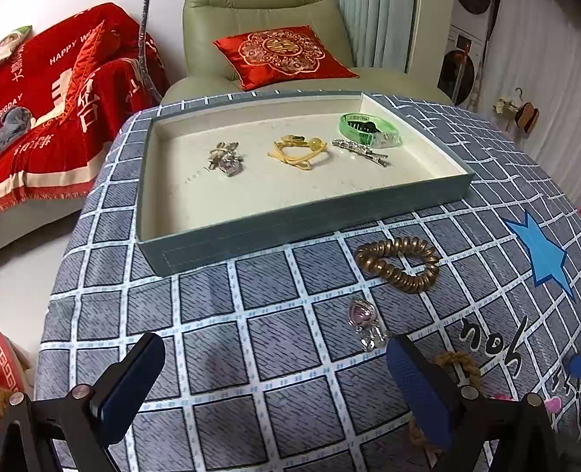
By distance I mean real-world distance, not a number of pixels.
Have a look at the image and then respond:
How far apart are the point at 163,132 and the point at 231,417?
0.301 metres

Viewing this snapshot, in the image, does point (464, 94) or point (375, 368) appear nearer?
point (375, 368)

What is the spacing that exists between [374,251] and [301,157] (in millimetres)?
113

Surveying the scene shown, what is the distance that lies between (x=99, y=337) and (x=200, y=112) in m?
0.263

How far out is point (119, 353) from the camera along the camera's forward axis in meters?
0.124

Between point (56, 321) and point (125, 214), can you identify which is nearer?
point (56, 321)

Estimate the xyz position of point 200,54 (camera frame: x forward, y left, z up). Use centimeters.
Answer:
(86.7, 35.2, 76.3)

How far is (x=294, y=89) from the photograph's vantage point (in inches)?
27.92

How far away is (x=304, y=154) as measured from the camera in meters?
0.258

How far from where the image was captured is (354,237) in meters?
0.191

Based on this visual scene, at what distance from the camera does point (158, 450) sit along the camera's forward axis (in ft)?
0.295

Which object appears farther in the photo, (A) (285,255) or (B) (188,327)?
(A) (285,255)

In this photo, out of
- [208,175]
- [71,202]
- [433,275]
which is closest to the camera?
[433,275]

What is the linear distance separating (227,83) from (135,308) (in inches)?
30.90

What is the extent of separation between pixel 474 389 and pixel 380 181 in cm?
20.4

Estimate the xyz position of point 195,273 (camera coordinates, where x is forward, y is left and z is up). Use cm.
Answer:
(16.4, 6.2, -2.4)

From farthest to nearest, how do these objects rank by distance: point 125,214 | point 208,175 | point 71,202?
point 71,202, point 208,175, point 125,214

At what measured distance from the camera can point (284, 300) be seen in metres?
0.155

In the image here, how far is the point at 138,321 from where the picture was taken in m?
0.140

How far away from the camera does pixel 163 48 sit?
1.081 meters

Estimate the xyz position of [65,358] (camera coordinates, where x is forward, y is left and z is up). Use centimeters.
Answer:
(11.1, 14.5, -7.6)

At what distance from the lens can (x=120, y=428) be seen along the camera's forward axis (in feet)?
0.175

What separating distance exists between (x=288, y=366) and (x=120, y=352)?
10.1 cm
